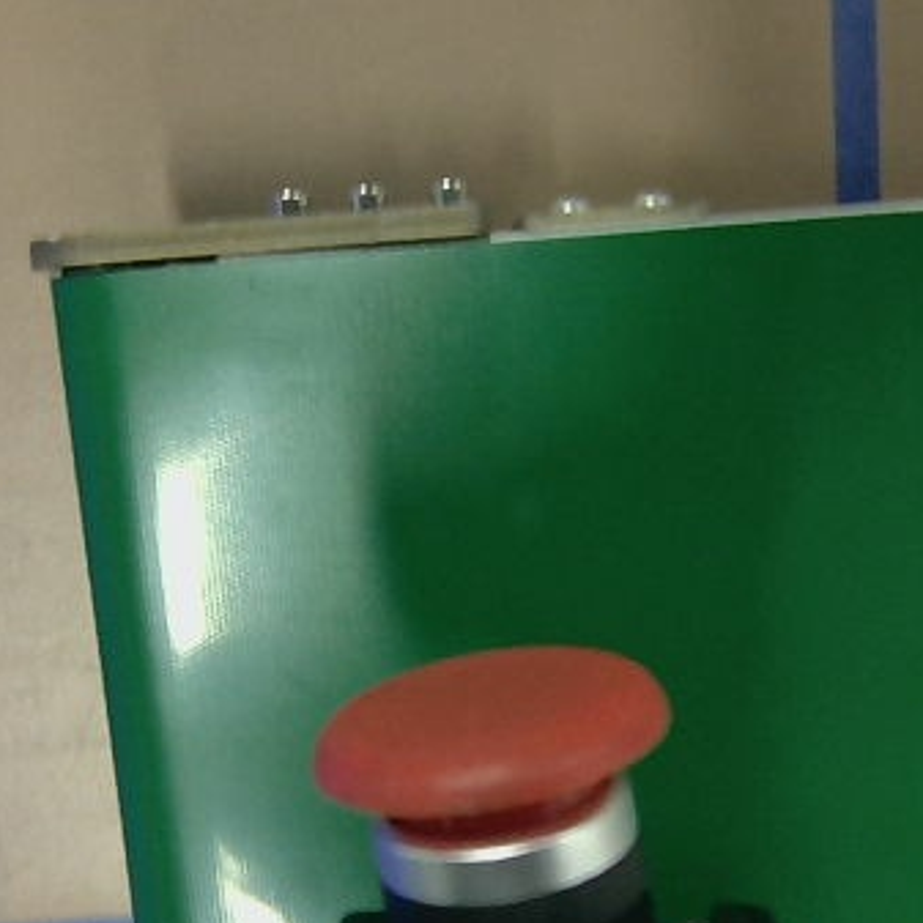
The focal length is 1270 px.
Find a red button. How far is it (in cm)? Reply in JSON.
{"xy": [497, 729], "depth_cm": 15.0}
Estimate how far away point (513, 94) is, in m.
0.283
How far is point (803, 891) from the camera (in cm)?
24.3
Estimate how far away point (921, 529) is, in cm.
23.2
